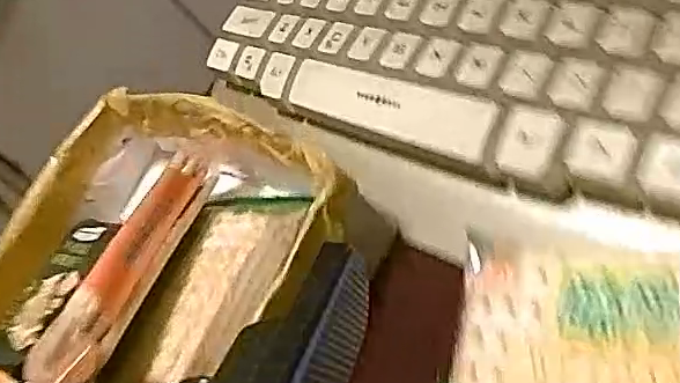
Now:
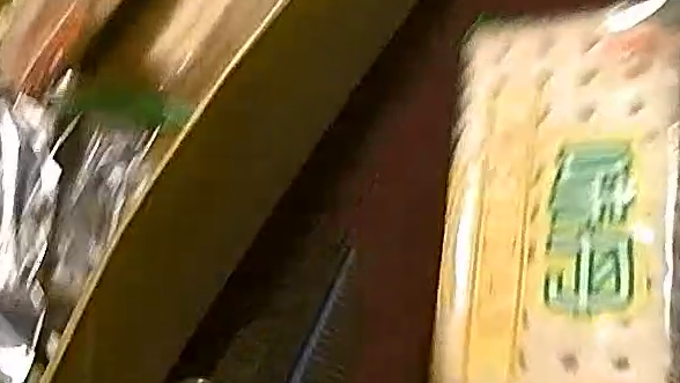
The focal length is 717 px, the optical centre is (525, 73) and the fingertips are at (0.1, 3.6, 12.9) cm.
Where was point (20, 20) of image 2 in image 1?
[40, 346]
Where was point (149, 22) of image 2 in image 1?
[145, 347]
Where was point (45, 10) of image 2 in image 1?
[61, 346]
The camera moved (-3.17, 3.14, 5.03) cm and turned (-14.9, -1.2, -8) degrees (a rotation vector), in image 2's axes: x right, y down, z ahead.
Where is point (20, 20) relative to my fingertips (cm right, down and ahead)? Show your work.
Match in image 1: (40, 346)
Lens distortion: too large to triangulate
Depth: about 15.8 cm
Right of the camera: about -13.7 cm
Down from the camera: about -1.4 cm
From the fingertips = (right, down, depth) - fingertips = (-13.7, -1.4, 15.8) - (0.1, 3.6, 12.9) = (-13.8, -5.0, 2.9) cm
Between the fingers? no
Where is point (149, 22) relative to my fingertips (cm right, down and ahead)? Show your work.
Match in image 1: (145, 347)
Lens distortion: too large to triangulate
Depth: about 16.7 cm
Right of the camera: about -9.7 cm
Down from the camera: about -1.3 cm
From the fingertips = (right, down, depth) - fingertips = (-9.7, -1.3, 16.7) - (0.1, 3.6, 12.9) = (-9.8, -4.9, 3.8) cm
Between the fingers? no
